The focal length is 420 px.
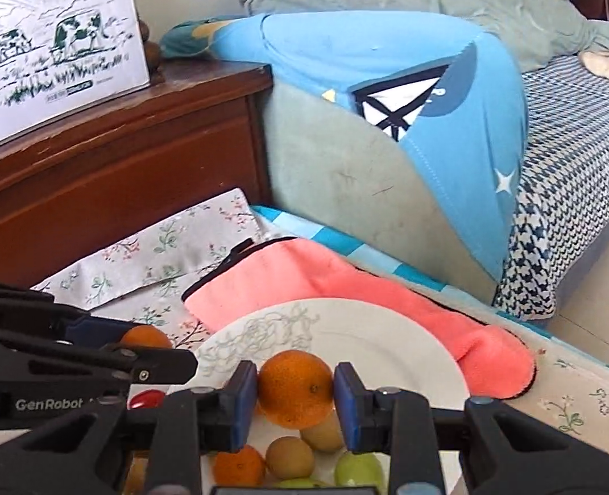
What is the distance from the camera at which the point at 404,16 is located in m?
0.32

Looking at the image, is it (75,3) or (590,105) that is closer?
(75,3)

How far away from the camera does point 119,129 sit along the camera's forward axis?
1.253ft

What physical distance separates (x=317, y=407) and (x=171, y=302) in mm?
296

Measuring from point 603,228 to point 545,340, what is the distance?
60.7cm

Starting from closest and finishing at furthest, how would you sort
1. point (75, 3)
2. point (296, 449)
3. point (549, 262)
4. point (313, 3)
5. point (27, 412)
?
1. point (27, 412)
2. point (296, 449)
3. point (75, 3)
4. point (549, 262)
5. point (313, 3)

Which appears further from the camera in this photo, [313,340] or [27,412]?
[313,340]

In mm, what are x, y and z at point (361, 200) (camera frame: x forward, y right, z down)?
(442, 60, -50)

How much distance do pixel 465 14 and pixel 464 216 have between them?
2.845 feet

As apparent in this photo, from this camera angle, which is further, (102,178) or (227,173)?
(227,173)

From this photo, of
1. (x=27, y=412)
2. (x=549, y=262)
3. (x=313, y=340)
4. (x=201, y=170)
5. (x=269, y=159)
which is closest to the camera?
(x=27, y=412)

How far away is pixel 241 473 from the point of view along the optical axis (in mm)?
210

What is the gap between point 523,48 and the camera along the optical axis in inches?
39.70

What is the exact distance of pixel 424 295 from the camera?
362 millimetres

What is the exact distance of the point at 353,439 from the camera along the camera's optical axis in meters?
0.09

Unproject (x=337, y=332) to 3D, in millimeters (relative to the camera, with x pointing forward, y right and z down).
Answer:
(314, 25, 64)

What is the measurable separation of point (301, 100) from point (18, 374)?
0.41m

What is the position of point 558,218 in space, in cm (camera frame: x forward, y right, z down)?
(48.5, 33.4, -4.2)

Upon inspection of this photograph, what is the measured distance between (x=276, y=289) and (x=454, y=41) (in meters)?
0.25

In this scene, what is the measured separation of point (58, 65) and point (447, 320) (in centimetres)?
44.9

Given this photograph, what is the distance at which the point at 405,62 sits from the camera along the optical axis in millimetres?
325

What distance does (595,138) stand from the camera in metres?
0.61

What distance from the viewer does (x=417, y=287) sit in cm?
38.2
